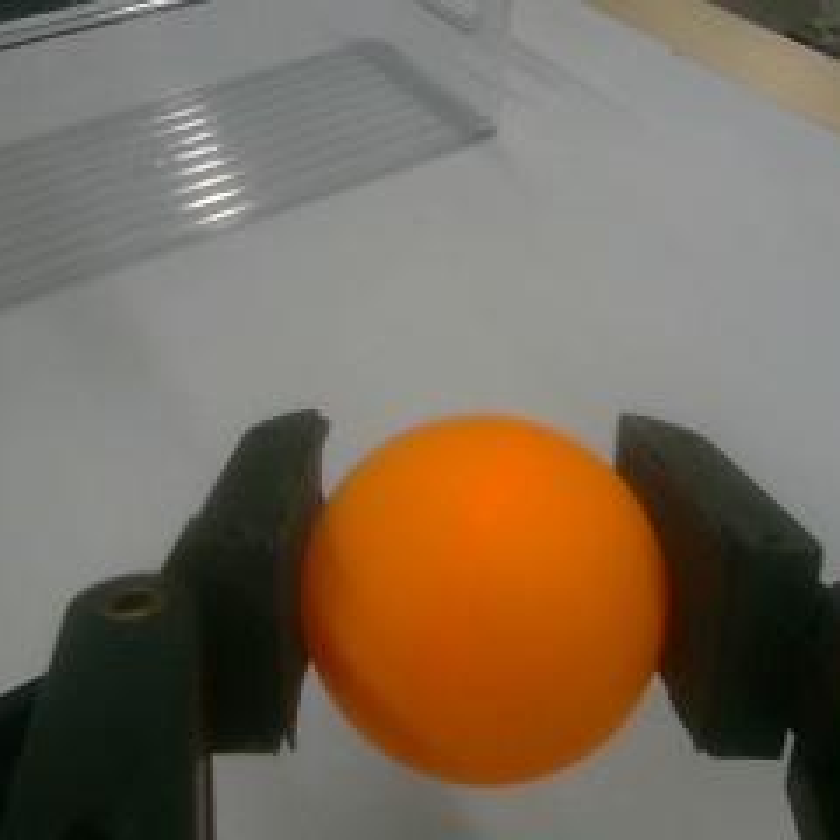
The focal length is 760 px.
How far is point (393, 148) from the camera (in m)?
0.28
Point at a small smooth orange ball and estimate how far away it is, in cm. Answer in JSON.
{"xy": [484, 575], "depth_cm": 6.9}
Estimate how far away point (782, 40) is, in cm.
38.4
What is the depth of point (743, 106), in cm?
30.3
